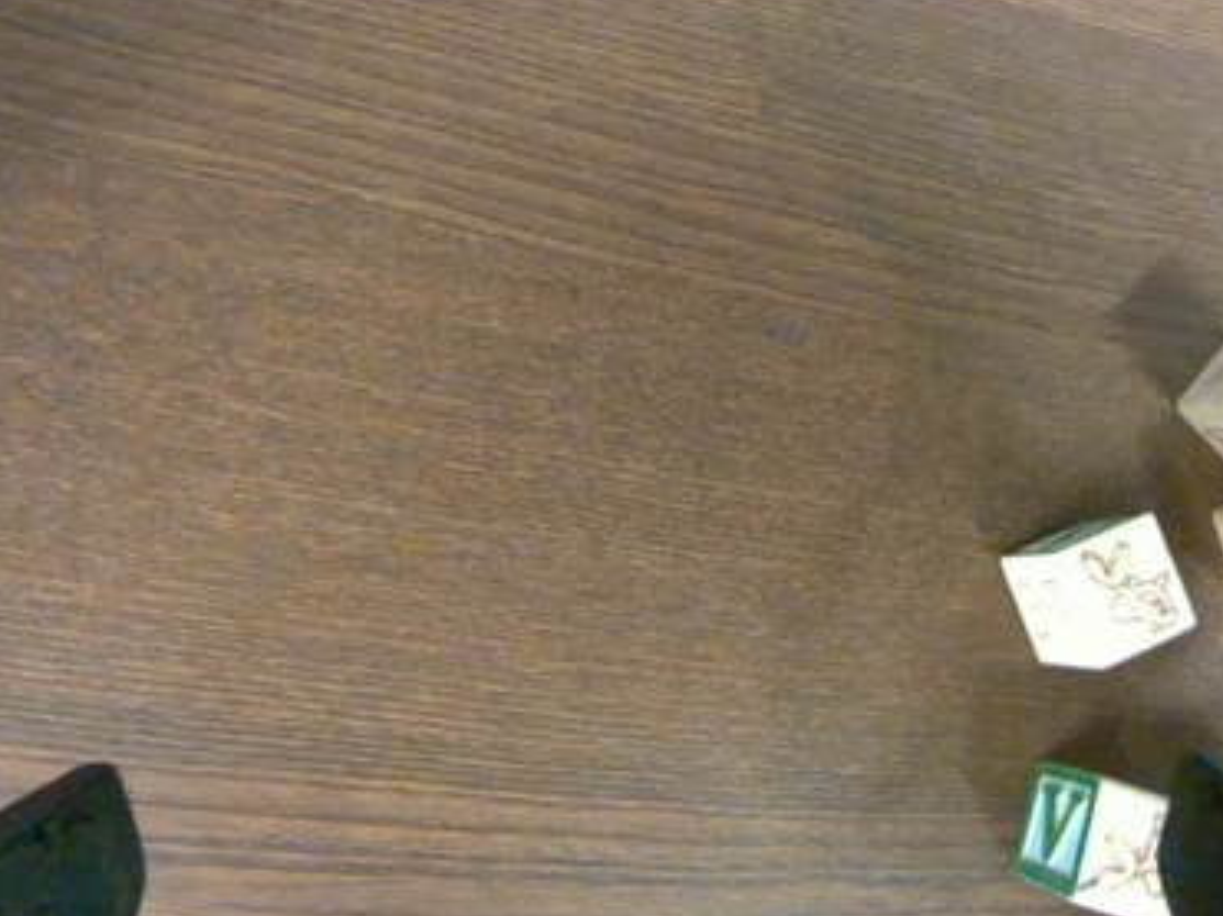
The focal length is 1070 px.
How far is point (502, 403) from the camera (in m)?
0.27
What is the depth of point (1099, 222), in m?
0.31
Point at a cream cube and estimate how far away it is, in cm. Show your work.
Position in the image: (1092, 581)
Opposite edges: (1026, 623), (1173, 564)
Size in the image = √((1173 - 1026)² + (623 - 564)²) = 158 px
Real size ≈ 3.9 cm
Depth = focal length × real size / size in the image = 1070 × 3.9 / 158 = 26.4 cm
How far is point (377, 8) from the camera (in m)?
0.28
